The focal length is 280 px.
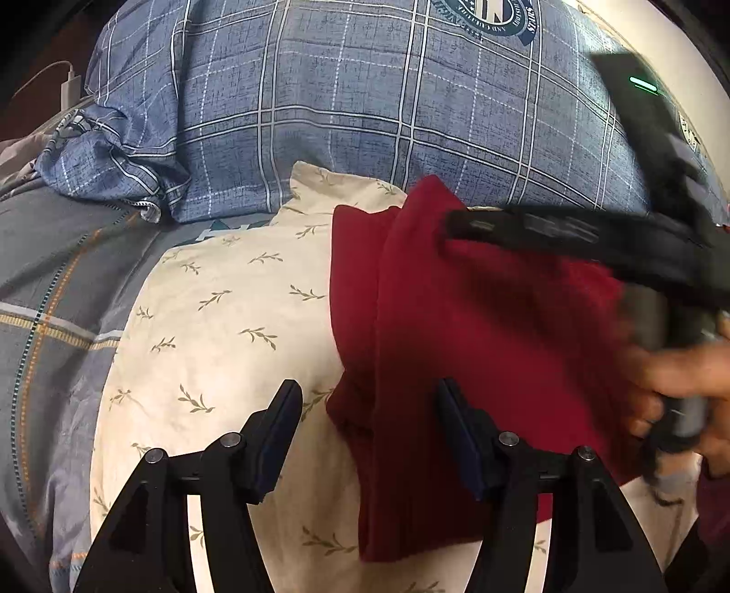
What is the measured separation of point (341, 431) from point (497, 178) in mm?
311

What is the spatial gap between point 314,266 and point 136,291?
0.171m

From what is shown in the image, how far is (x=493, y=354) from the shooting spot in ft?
0.475

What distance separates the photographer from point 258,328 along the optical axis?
0.537ft

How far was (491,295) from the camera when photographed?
167mm

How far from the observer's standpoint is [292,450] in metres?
0.123

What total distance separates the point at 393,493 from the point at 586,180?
1.421 feet

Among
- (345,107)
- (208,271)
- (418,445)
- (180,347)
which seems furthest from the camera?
(345,107)

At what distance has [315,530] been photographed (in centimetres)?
9.7

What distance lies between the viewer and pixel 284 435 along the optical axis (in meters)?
0.089

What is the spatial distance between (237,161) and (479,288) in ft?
0.893

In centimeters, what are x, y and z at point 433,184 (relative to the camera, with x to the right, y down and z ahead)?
(5.2, -10.0, 20.5)

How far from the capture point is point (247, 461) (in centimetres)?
6.7

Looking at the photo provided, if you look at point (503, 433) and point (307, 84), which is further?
point (307, 84)

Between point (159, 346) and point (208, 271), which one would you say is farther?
point (208, 271)

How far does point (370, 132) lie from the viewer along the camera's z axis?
24.7 cm

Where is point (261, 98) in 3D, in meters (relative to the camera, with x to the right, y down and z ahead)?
(-0.109, -0.218, 0.213)

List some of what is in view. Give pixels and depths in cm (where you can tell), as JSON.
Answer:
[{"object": "red garment", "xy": [479, 346]}, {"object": "blue plaid pillow", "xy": [365, 114], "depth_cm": 23.6}, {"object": "grey striped bed sheet", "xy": [49, 283]}]
